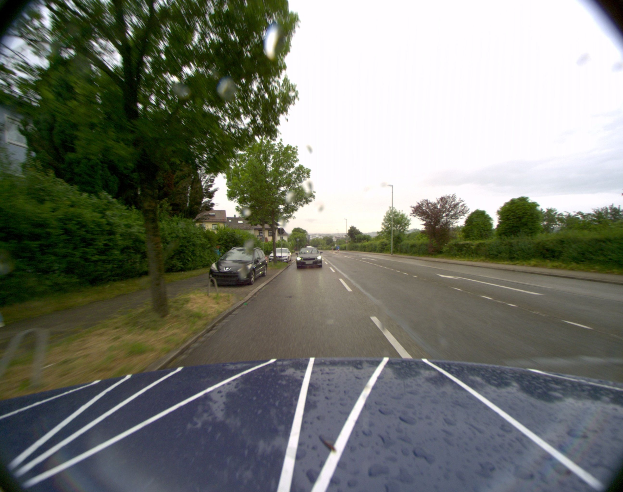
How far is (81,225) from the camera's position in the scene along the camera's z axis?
20.8ft

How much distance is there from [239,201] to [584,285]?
17.9 m

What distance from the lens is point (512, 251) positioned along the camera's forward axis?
15.1m

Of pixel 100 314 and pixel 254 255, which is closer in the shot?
pixel 100 314

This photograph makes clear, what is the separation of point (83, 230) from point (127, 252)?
2.02 metres

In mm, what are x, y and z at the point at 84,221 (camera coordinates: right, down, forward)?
(-6725, -808, 6460)

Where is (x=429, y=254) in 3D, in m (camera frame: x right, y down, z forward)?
(13.48, 0.73, 25.28)

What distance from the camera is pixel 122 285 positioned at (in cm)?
850

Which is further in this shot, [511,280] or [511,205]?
[511,205]

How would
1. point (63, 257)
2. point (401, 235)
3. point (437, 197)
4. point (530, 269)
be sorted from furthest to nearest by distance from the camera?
point (401, 235) > point (437, 197) > point (530, 269) > point (63, 257)

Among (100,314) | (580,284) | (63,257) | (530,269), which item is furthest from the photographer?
(530,269)

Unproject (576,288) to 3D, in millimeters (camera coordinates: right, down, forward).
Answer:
(9204, 1398, 7641)

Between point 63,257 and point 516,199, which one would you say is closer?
point 63,257

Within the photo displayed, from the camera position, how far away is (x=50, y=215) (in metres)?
5.92

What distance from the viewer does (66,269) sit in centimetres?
631

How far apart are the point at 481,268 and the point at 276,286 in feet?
44.6

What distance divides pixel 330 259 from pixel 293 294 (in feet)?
55.1

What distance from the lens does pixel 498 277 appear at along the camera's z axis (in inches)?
412

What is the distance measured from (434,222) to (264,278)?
21065mm

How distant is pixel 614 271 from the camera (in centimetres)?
977

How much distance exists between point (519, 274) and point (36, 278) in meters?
18.6

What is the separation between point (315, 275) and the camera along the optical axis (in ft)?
40.8

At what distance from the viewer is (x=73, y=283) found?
6479 millimetres
